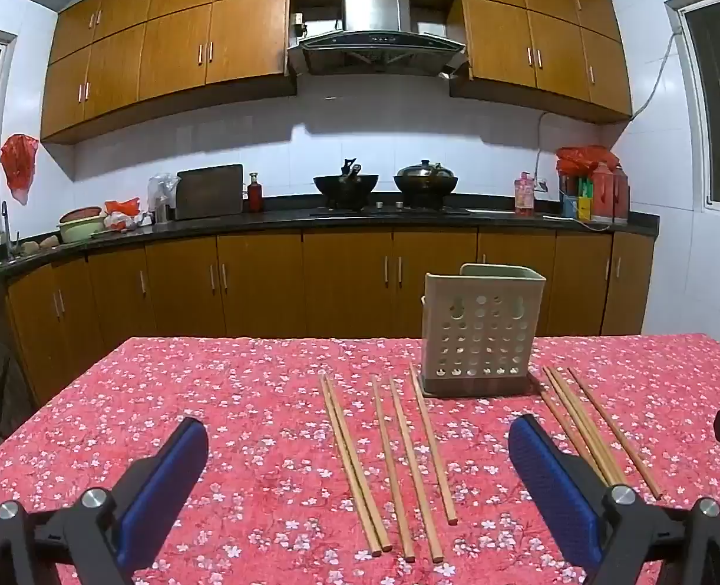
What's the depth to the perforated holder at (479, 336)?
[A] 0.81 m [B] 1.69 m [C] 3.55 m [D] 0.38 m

D

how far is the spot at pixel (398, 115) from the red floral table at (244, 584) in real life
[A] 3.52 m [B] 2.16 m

B

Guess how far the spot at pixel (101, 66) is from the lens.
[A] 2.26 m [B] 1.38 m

B

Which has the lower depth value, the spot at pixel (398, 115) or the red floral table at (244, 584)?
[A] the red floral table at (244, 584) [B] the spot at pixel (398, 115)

A

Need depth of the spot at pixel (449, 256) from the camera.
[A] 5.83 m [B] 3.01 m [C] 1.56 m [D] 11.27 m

C

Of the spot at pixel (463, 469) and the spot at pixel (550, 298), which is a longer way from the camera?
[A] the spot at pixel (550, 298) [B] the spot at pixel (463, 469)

A

